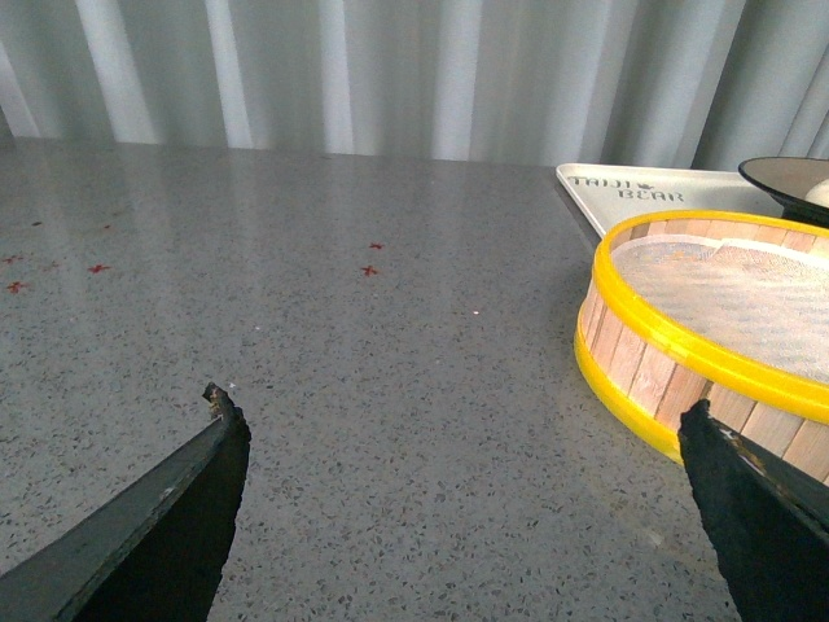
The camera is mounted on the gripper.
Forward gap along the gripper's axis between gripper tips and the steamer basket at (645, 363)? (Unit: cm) That'd be 12.9 cm.
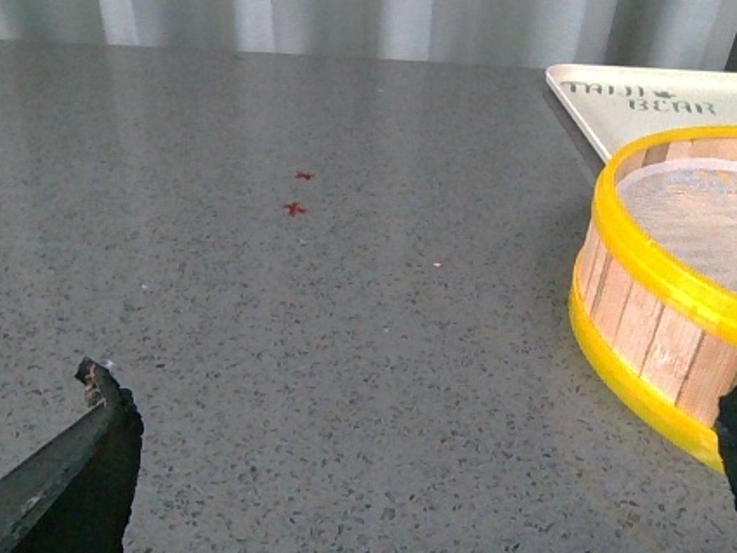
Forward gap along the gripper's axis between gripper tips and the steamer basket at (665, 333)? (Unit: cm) That'd be 12.8 cm.
